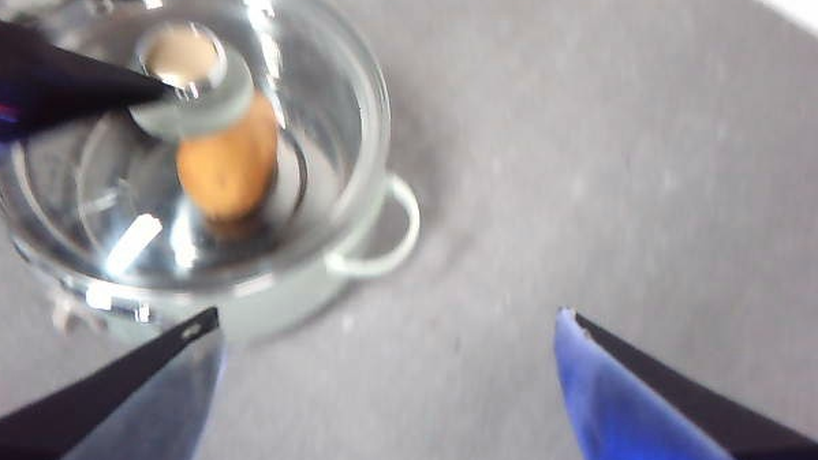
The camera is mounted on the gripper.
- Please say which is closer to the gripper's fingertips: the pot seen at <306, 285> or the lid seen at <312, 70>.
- The pot.
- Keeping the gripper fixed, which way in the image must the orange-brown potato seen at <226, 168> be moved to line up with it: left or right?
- Right.
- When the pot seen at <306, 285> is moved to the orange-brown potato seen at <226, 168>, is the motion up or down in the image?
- Up.
